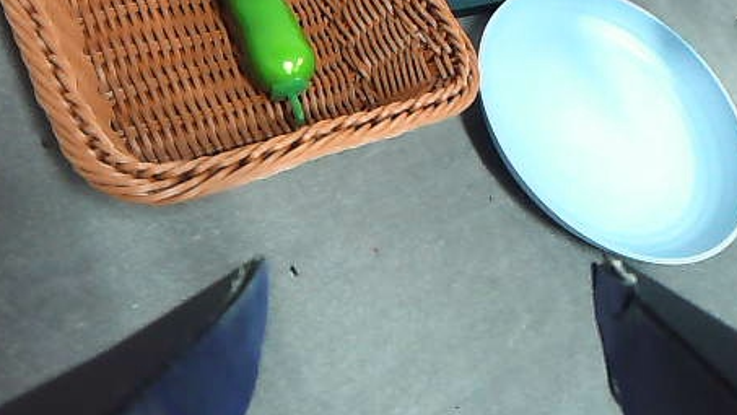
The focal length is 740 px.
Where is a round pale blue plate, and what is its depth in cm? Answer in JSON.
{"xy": [614, 126], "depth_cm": 47.9}
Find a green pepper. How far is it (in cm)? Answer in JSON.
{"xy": [279, 52], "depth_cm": 35.2}
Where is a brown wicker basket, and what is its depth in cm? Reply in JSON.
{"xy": [155, 113], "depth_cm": 34.2}
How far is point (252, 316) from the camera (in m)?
0.117
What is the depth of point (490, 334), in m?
0.367
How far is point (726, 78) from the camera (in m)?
0.557
